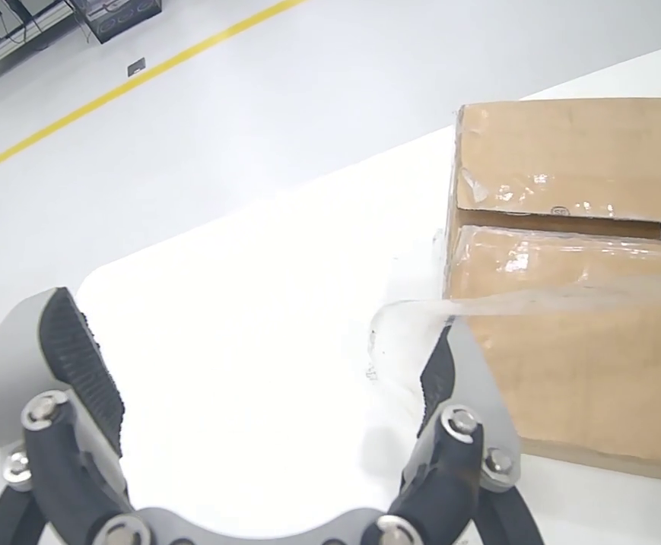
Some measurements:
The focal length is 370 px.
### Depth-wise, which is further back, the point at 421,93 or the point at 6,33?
the point at 6,33

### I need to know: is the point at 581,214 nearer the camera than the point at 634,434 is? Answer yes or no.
no

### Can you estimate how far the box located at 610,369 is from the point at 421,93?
1.435m or so.

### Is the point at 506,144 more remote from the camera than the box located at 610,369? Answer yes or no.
yes

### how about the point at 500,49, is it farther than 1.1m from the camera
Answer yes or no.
yes

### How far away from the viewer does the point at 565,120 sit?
Depth: 0.288m.

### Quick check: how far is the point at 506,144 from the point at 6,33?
Close to 3.507m.

